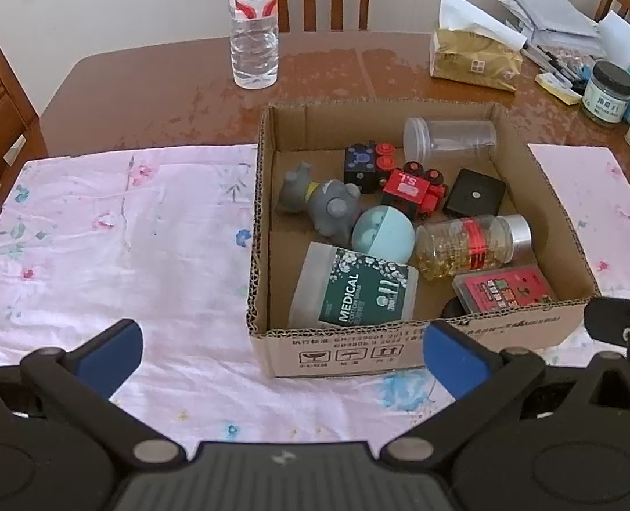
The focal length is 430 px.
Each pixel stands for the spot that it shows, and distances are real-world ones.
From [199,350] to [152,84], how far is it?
0.41 meters

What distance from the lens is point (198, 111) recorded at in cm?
50.8

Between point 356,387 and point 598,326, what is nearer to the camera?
point 598,326

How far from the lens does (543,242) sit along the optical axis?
0.34 m

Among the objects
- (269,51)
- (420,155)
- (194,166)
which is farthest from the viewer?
(269,51)

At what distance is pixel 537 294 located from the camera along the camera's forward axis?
31.4 centimetres

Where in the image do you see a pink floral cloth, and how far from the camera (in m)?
[114, 232], 0.384 m

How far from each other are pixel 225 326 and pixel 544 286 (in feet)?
0.86

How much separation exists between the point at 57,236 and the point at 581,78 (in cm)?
75.6

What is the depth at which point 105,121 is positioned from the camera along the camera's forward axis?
500 millimetres

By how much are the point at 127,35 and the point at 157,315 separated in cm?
120.9

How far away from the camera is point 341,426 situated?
290mm

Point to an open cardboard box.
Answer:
[265,238]

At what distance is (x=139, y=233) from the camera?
15.13 inches

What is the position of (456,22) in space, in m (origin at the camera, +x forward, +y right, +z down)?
(0.509, 0.200, -0.313)

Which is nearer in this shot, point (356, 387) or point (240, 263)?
point (356, 387)

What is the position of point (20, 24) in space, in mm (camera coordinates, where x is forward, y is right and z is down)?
(1036, -974, -755)

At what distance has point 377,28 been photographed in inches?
48.71

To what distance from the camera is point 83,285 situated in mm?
348
